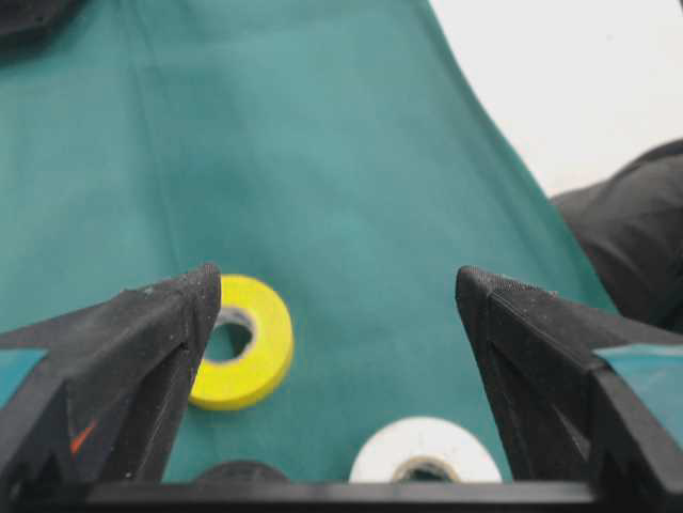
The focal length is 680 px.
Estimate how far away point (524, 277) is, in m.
0.412
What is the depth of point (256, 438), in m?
0.364
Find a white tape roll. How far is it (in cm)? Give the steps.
Position in the image: (416, 444)
Opposite edges: (361, 449), (485, 449)
Apparent span = 485 - 361 = 124 px
Actual span ≈ 6.2 cm
Distance from the camera = focal length · actual span / apparent span = 680 · 6.2 / 124 = 34.0 cm
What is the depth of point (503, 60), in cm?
159.4
